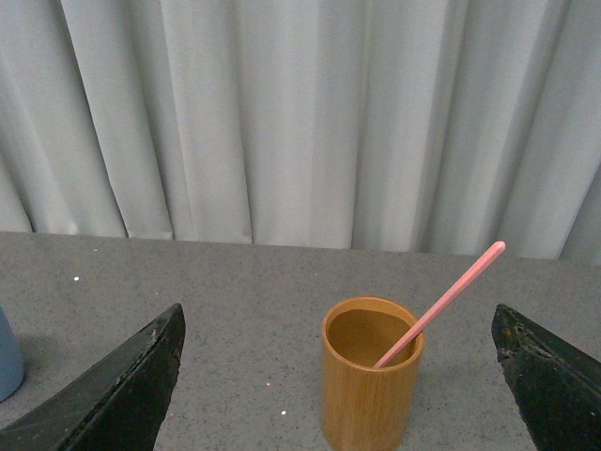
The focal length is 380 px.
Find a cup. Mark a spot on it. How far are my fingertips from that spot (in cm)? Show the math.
Where the fingertips would meet: at (330, 314), depth ≈ 10.0 cm
Cup: at (366, 401), depth ≈ 29.5 cm
Ahead = object depth - fingertip depth = 29.5 - 10.0 = 19.5 cm
Right of the fingertips ≈ 4.4 cm
Down from the fingertips ≈ 11.4 cm
Straight-line distance = sqrt(ahead^2 + right^2 + down^2) = sqrt(19.5^2 + 4.4^2 + 11.4^2) = 23.0 cm
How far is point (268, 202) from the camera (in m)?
0.634
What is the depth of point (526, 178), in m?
0.617
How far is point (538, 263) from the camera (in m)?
0.607
